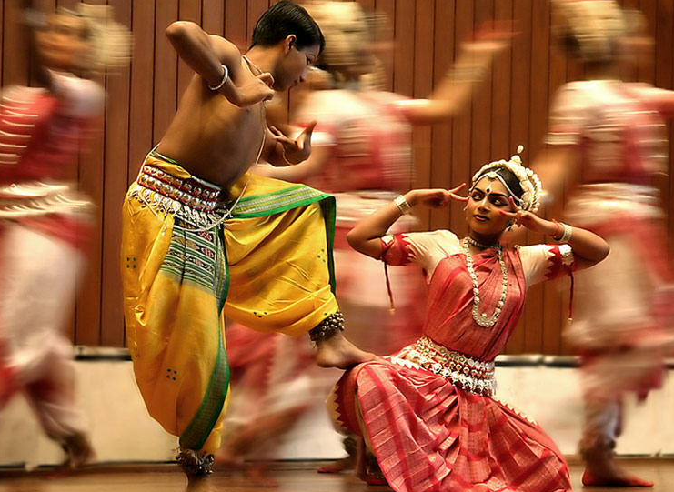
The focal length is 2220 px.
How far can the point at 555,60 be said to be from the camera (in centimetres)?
1006

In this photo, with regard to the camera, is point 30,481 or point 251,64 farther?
point 30,481

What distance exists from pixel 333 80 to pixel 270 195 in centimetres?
173

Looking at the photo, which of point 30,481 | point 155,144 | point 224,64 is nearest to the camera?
point 224,64

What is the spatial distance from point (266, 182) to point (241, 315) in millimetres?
421

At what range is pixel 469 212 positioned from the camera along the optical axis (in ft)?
22.6

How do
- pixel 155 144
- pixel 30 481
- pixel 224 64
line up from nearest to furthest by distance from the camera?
pixel 224 64 → pixel 30 481 → pixel 155 144

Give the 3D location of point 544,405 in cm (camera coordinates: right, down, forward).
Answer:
(90, 69, 956)

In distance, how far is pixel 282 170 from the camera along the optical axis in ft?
26.8

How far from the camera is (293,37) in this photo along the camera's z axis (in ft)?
21.1

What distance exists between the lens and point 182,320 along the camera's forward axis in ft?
19.9

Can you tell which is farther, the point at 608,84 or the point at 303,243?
the point at 608,84

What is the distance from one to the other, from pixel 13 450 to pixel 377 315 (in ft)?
4.85

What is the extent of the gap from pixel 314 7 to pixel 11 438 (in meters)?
1.97

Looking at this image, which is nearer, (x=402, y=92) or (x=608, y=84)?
(x=608, y=84)

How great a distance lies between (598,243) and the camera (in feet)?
22.4

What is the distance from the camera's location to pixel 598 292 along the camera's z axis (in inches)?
314

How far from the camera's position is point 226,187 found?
6428 mm

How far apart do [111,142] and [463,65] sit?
1.48m

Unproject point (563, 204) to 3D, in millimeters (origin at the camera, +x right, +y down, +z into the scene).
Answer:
(1022, -189, 9997)

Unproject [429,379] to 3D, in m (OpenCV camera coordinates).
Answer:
(0.28, 0.40, 6.65)

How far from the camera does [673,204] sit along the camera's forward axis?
1030 centimetres

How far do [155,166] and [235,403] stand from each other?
78.2 inches
